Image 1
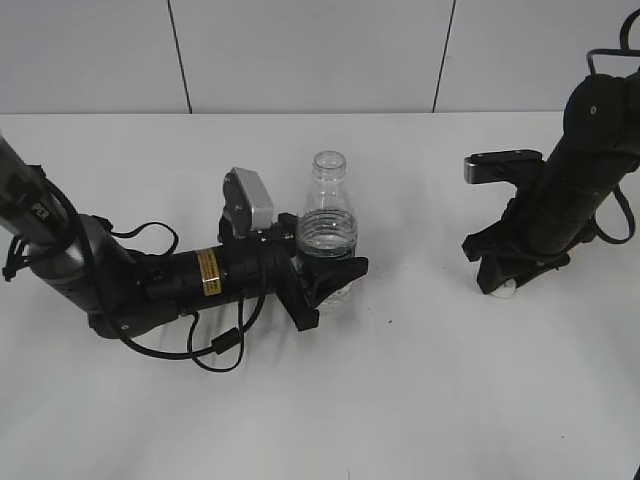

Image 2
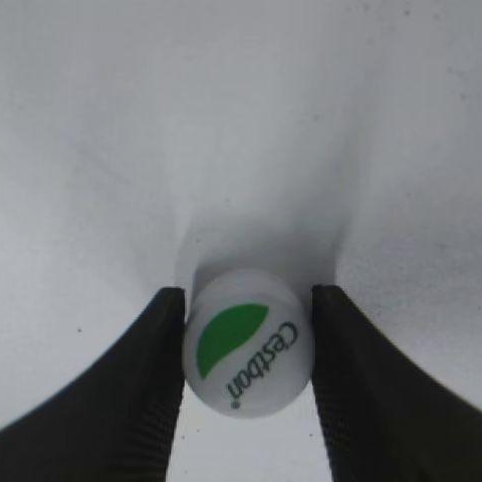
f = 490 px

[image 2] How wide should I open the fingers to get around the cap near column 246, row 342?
28 mm.

